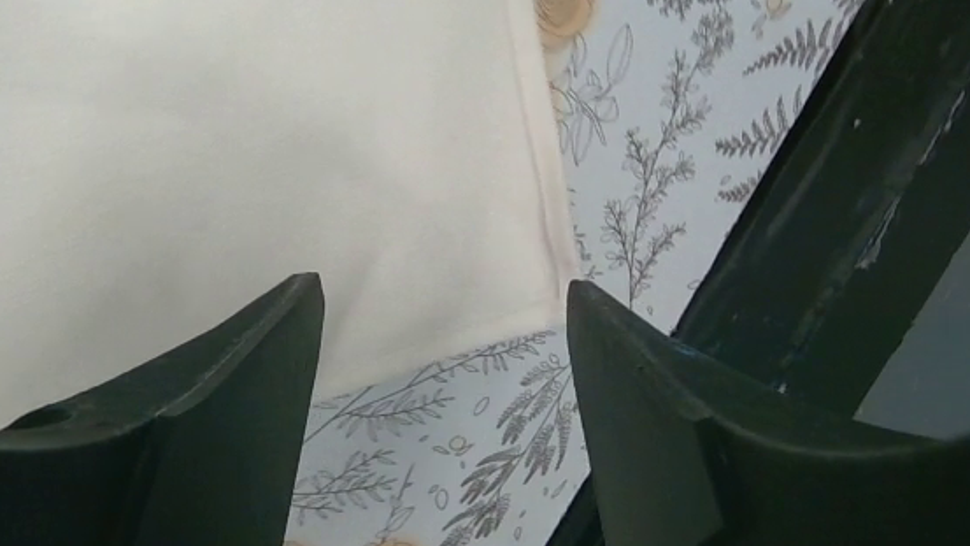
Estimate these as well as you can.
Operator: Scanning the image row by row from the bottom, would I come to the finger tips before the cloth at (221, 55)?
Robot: Yes.
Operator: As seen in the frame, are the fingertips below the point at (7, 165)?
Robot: Yes.
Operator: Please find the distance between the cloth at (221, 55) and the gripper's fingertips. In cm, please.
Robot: Distance is 9.7 centimetres.
